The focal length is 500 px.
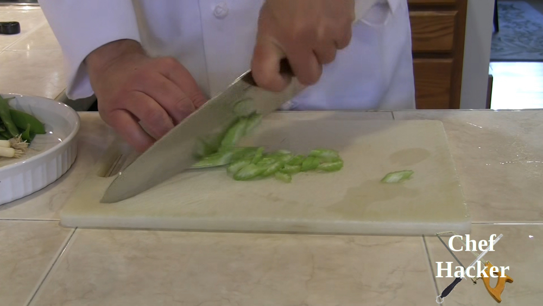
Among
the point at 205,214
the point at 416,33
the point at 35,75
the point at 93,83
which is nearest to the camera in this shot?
the point at 205,214

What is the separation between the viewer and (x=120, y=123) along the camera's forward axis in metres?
0.75

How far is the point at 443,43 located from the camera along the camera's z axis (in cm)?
183

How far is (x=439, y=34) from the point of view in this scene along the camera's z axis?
1.81m

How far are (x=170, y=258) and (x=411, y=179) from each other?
0.34 meters

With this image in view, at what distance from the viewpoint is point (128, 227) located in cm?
63

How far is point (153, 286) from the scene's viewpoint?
0.54 metres

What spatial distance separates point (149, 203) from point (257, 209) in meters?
0.15

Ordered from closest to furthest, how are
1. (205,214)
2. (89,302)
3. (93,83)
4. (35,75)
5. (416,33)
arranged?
(89,302), (205,214), (93,83), (35,75), (416,33)

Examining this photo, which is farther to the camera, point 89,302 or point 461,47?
point 461,47

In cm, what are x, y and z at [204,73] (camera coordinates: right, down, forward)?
(-13, -15, 97)

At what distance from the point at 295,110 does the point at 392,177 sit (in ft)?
1.09

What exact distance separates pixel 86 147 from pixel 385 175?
1.61ft

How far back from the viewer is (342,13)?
0.73m

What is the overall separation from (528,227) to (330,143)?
0.31 metres

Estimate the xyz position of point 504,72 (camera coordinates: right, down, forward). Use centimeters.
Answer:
(146, -50, 312)

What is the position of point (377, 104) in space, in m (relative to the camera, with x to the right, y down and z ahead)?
(0.21, -0.10, 0.99)

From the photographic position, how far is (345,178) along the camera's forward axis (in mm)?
695

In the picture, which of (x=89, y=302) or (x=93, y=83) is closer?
(x=89, y=302)

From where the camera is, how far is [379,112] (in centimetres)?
91

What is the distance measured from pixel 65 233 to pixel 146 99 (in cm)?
22

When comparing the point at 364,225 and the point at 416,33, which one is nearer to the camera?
the point at 364,225

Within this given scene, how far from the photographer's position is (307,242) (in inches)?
23.4
